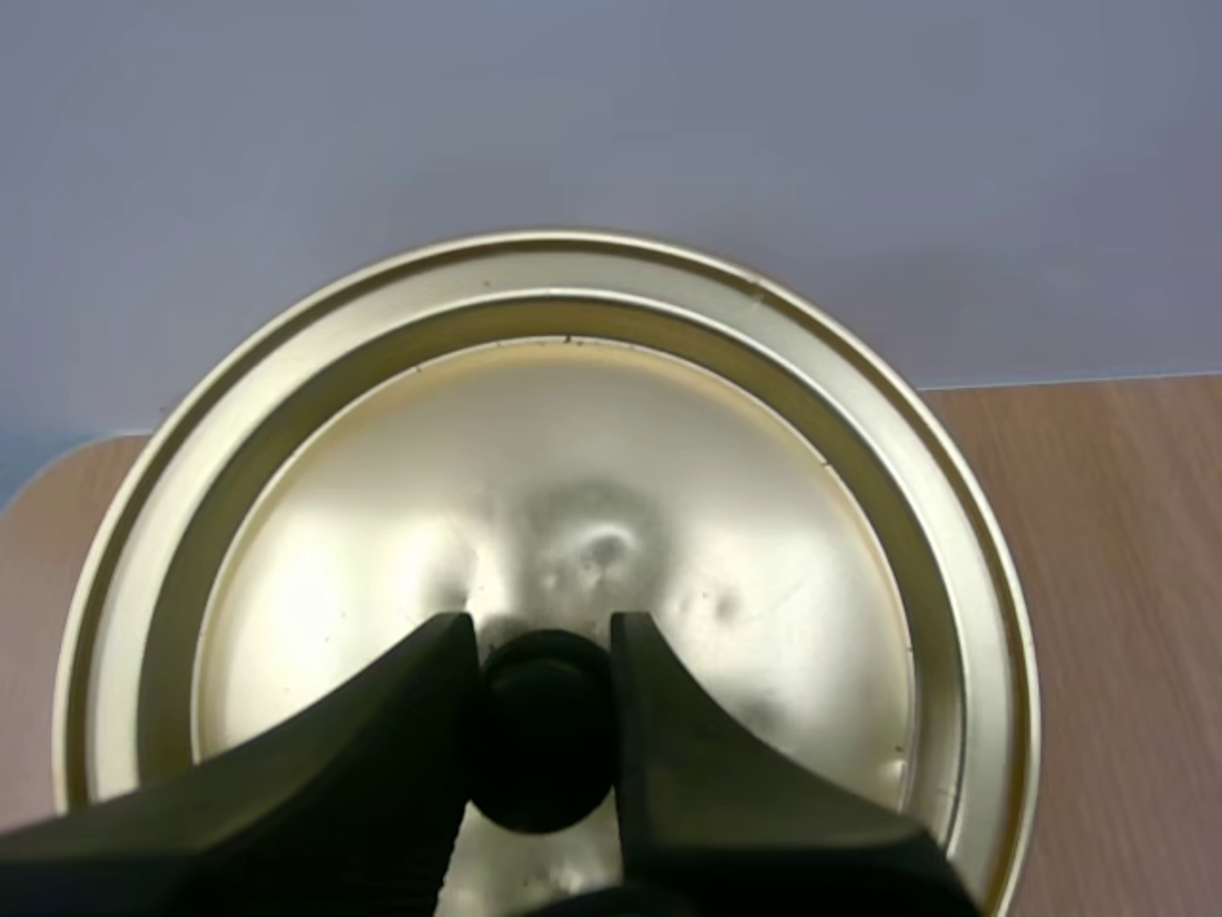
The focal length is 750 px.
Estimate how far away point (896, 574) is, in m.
0.147
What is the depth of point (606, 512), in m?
0.150
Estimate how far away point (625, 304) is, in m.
0.148
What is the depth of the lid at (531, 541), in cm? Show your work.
True size ≈ 17.1 cm
Endpoints: (117, 496), (1020, 595)
Apparent size = √((1020 − 117)² + (595 − 496)²) = 908 px
Depth = focal length × true size ÷ apparent size = 750 × 17.1 ÷ 908 = 14.1 cm
